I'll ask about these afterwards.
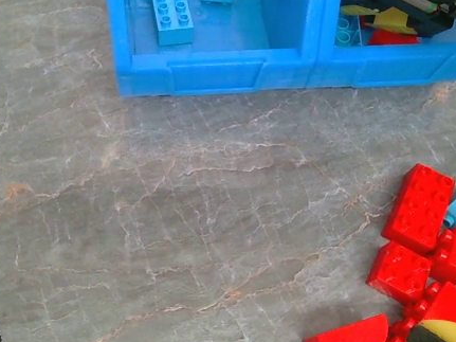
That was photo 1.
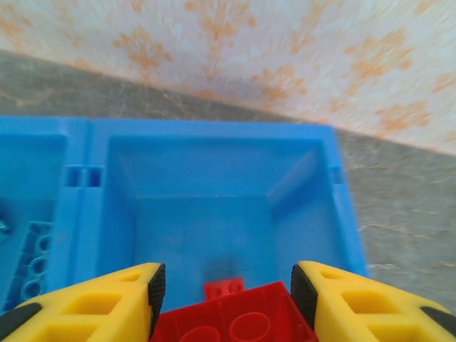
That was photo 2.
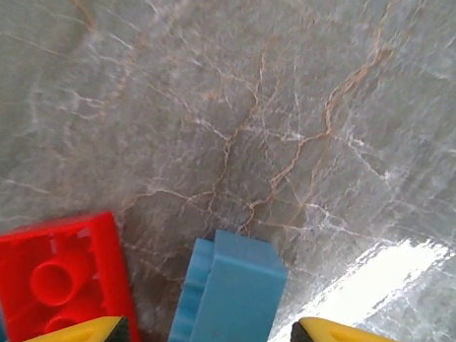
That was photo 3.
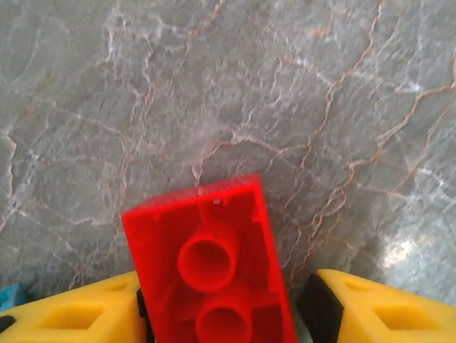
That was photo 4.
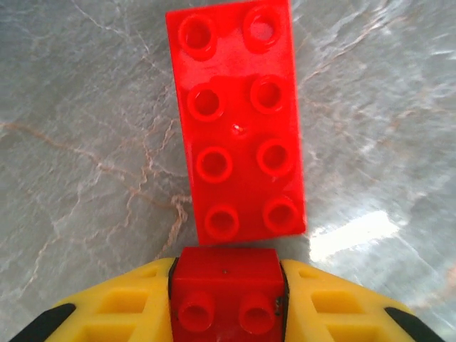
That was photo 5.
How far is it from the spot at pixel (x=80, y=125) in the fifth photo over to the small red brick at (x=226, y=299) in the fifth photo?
7.3 centimetres.
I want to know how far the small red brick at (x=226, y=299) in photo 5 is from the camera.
7.5 centimetres.
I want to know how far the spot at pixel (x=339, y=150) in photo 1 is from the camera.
35.6 centimetres.
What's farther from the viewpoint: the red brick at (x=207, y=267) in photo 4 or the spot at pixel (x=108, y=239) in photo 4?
The spot at pixel (x=108, y=239) in photo 4.
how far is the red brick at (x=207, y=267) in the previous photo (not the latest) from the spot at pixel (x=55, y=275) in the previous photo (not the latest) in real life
5.6 centimetres.
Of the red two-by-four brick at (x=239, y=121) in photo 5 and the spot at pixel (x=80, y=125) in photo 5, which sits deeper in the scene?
The spot at pixel (x=80, y=125) in photo 5.
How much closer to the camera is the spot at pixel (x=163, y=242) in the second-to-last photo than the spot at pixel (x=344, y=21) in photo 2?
14.0 centimetres.
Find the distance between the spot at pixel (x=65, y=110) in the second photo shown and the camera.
28.3 centimetres.
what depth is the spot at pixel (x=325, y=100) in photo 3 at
12.4 centimetres.
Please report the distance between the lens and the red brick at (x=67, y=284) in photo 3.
10.7 centimetres.
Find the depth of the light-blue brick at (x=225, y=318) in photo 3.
9.6 centimetres.
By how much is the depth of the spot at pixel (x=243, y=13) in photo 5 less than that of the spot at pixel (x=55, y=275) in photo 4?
3.4 centimetres.
